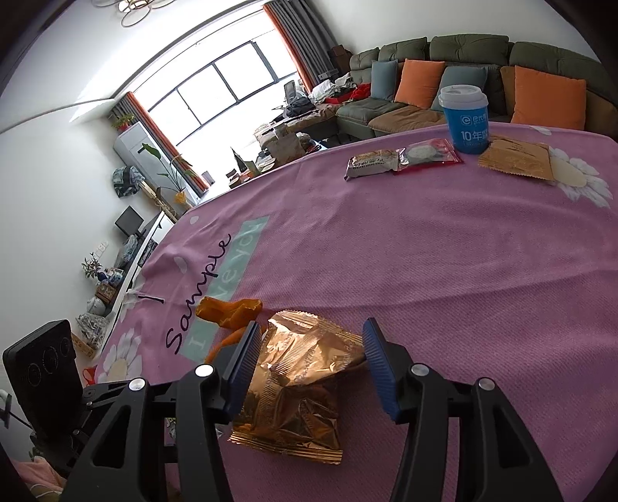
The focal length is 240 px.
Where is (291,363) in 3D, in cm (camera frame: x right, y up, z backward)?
(-1.0, -4.8, -11.1)

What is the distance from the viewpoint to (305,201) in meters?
0.269

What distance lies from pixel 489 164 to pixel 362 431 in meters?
0.245

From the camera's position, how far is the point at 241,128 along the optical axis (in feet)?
13.106

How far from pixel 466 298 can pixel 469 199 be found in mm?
96

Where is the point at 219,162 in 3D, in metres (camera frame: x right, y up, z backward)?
(-1.754, 1.998, -3.978)

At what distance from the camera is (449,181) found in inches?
7.29

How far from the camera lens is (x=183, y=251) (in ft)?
1.033

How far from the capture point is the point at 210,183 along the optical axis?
3561mm

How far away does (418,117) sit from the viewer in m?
1.065

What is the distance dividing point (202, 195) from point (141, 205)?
1.053 meters

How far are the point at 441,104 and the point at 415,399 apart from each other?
26.9 centimetres

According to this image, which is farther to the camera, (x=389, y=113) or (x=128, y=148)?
(x=128, y=148)

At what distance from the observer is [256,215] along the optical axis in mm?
301

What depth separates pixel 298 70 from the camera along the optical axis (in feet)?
8.340

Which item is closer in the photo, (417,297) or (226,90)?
(417,297)

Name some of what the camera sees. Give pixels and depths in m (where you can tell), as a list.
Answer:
- long green sofa [494,77]
- potted plant [170,174]: 2.745 m
- gold foil wrapper [297,382]: 0.103 m
- big window [216,97]
- low TV cabinet [135,267]: 1.746 m

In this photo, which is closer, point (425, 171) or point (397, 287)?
point (397, 287)
